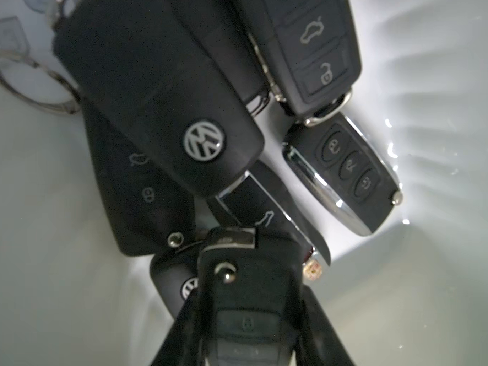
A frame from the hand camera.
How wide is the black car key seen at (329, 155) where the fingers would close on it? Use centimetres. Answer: 2.9 cm
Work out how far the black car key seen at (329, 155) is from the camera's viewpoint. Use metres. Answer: 0.096 m
